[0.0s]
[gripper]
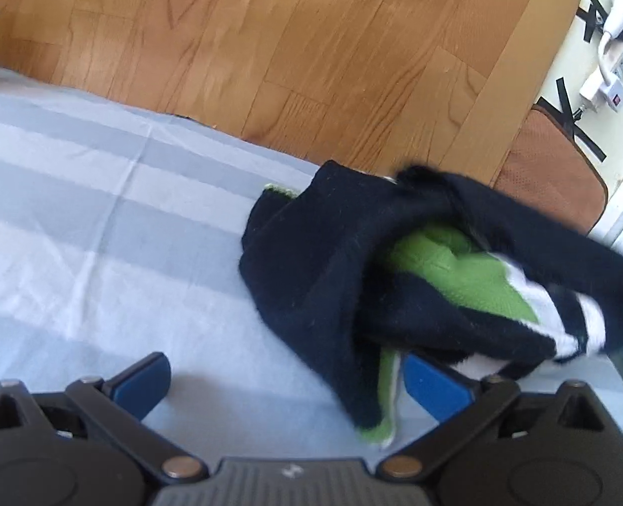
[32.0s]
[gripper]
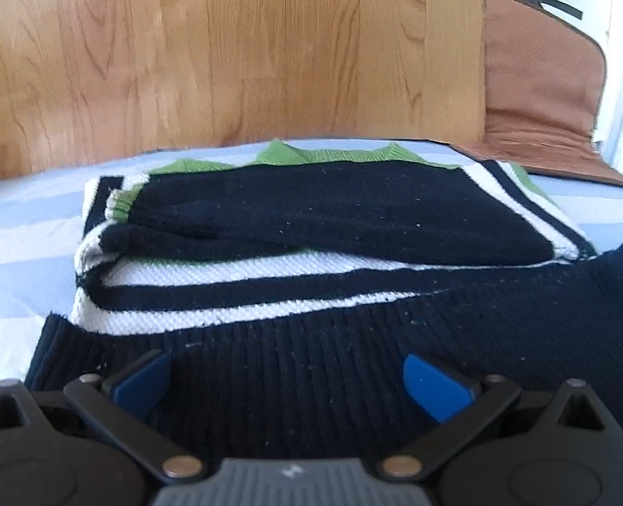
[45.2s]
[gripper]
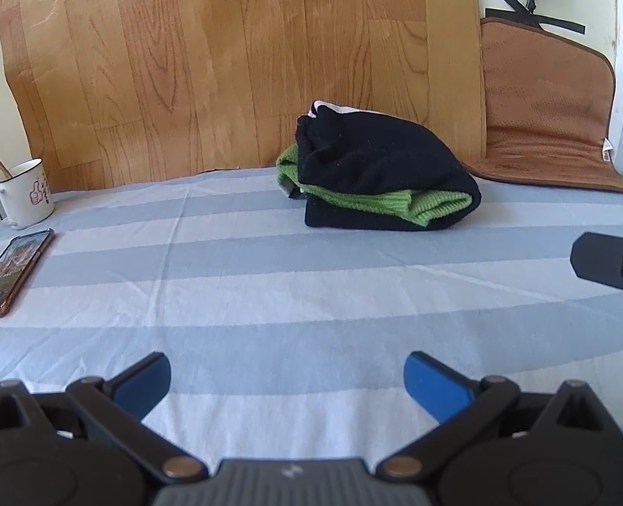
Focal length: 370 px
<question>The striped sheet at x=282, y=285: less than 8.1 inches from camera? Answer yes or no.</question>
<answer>no</answer>
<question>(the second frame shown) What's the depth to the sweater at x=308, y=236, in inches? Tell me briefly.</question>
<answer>Estimated at 7.3 inches.</answer>
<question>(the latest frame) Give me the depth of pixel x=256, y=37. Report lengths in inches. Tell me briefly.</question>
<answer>It's roughly 18.4 inches from the lens.</answer>
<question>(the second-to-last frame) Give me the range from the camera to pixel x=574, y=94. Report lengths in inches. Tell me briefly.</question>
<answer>That's 19.2 inches.</answer>
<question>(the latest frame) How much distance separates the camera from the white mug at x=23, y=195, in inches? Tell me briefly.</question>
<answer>Looks like 16.8 inches.</answer>
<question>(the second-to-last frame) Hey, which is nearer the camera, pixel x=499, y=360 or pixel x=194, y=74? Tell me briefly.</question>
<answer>Pixel x=499, y=360 sits closer.</answer>
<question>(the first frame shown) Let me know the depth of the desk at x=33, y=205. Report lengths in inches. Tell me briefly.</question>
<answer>Its depth is about 7.0 inches.</answer>
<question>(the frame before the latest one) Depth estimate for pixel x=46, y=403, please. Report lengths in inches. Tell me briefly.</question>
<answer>About 2.7 inches.</answer>
